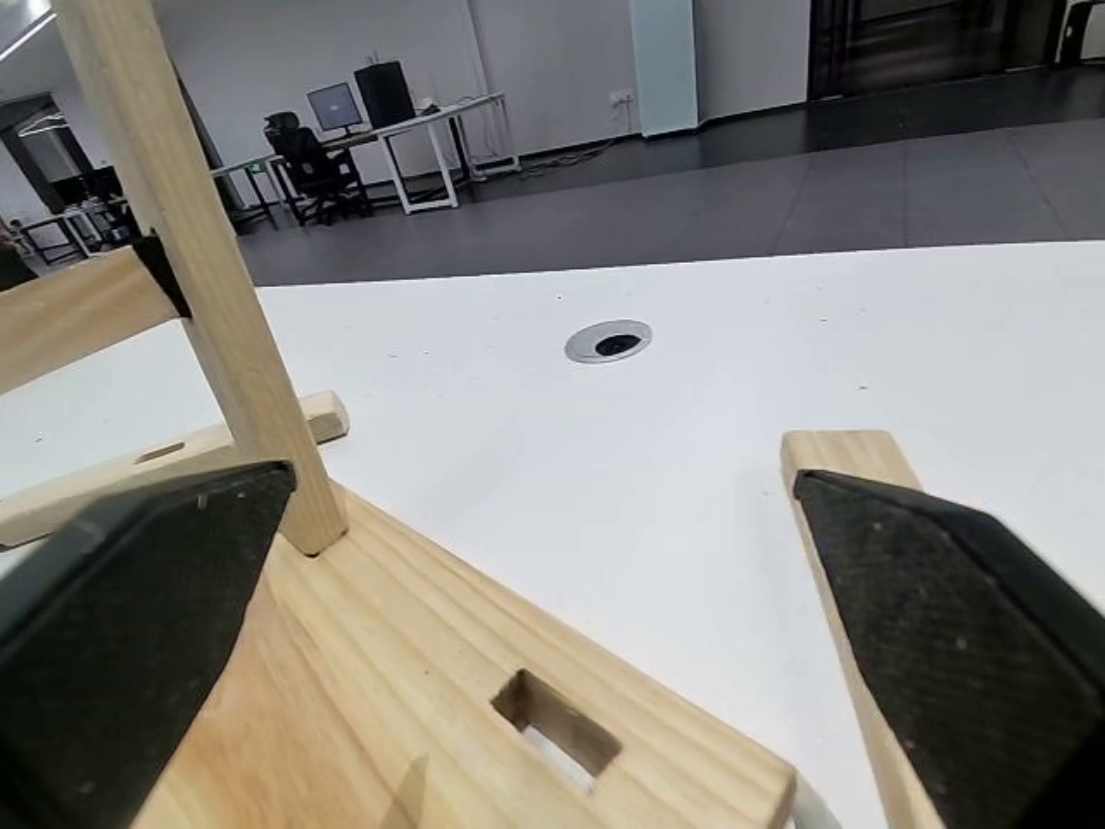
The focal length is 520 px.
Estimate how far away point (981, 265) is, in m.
0.31
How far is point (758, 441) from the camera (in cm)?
23.1
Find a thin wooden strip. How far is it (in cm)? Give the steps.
Location: (82, 310)
Endpoints: (53, 273), (89, 353)
Span in pixels = √((89 - 53)² + (353 - 273)²) = 88 px
Real span ≈ 2.5 cm
Depth = focal length × real span / span in pixels = 520 × 2.5 / 88 = 14.8 cm
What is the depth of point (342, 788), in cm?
13.2
